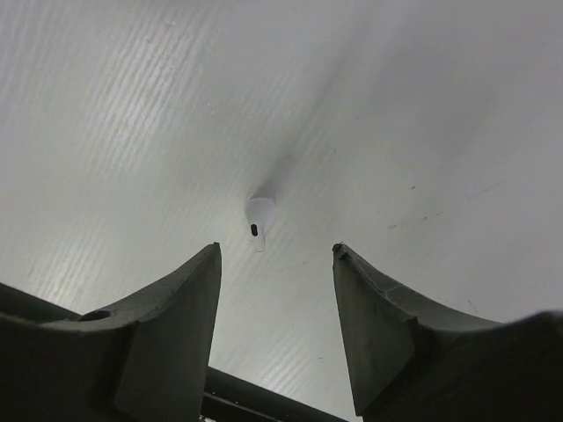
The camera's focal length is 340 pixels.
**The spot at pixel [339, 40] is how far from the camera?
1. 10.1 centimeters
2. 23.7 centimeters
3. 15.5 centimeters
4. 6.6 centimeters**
3

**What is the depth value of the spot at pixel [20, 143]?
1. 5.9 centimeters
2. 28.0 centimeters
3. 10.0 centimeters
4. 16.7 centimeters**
4

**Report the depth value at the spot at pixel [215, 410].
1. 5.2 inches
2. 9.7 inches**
2

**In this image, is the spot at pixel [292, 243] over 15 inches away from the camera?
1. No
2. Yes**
1

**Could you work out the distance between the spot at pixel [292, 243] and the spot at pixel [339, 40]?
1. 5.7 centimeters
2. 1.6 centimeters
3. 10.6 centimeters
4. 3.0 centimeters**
3

